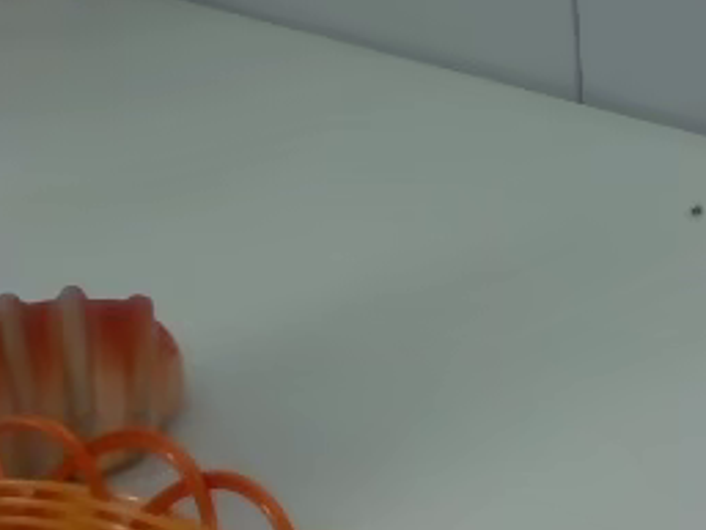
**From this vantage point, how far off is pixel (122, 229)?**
The estimated depth of pixel (122, 229) from the camera is 596 mm.

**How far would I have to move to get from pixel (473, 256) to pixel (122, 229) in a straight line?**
The straight-line distance between pixel (473, 256) and pixel (122, 229) is 136 mm.

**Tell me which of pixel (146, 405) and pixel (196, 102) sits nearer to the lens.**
Between pixel (146, 405) and pixel (196, 102), the one that comes first in depth is pixel (146, 405).

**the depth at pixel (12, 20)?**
The z-distance from the camera to pixel (12, 20) is 903 mm.

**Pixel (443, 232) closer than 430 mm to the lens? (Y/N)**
N

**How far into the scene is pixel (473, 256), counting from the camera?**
In camera coordinates, pixel (473, 256) has a depth of 536 mm.

